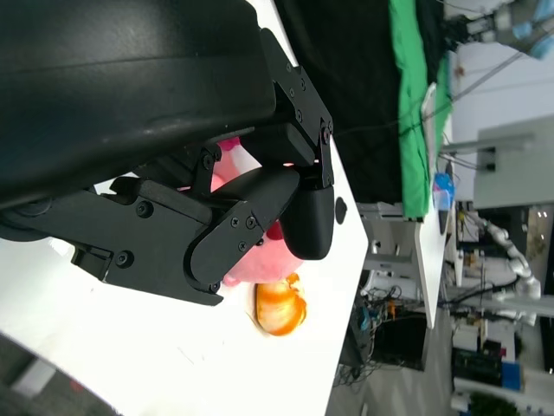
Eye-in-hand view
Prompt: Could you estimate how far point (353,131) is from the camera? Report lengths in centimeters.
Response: 101.2 centimeters.

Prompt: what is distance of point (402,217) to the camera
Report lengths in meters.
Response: 1.182 meters.

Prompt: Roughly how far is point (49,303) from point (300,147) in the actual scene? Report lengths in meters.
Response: 0.233 meters.

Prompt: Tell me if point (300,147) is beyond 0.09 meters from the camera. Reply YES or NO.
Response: YES.

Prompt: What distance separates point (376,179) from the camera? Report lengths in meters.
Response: 1.101 meters.

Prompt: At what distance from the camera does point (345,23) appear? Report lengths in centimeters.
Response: 86.2 centimeters.

